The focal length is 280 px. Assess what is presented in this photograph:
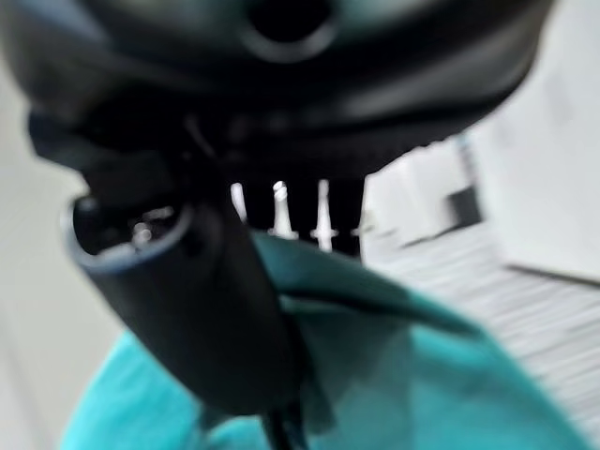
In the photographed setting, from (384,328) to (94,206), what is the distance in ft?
0.312

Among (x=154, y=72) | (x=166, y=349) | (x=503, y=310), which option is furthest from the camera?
(x=503, y=310)

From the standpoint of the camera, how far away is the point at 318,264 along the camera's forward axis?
0.108 meters

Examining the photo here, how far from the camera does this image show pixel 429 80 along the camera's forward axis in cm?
6.1

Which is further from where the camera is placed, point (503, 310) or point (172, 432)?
point (503, 310)

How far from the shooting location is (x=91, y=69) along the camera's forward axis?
60 millimetres

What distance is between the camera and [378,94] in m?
0.061

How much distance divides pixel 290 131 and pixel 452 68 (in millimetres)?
37

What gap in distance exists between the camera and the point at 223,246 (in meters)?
0.073

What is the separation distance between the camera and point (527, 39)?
2.49 inches

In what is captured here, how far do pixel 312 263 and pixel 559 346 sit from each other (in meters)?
1.303

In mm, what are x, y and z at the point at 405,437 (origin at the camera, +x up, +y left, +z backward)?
(-61, -32, -85)

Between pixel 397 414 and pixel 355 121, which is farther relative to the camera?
pixel 397 414

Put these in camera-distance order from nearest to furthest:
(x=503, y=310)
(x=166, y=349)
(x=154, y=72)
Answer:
(x=154, y=72)
(x=166, y=349)
(x=503, y=310)

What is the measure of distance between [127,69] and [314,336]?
0.089 meters

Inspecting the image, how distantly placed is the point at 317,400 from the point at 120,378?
0.066 m

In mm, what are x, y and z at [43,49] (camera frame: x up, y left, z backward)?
(40, 55, -60)

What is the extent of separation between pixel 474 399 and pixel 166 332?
94 mm

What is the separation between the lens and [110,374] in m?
0.097

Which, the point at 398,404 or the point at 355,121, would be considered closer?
the point at 355,121

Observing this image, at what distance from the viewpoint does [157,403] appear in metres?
0.093

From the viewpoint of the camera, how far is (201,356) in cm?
8.1

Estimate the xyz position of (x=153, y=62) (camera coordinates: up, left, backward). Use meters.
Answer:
(0.035, 0.030, -0.058)
